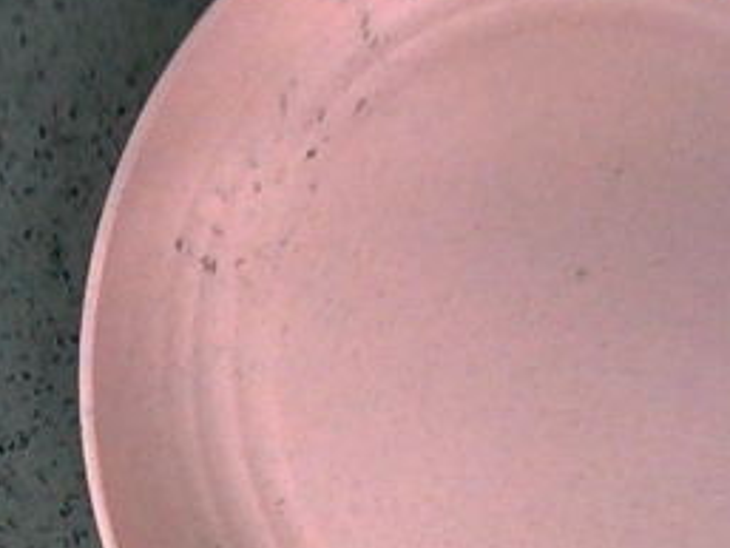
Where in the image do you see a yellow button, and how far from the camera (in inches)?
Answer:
not found
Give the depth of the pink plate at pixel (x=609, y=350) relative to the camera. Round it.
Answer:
approx. 10 inches
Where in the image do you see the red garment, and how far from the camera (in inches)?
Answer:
not in the image
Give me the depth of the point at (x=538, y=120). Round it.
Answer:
approx. 10 inches
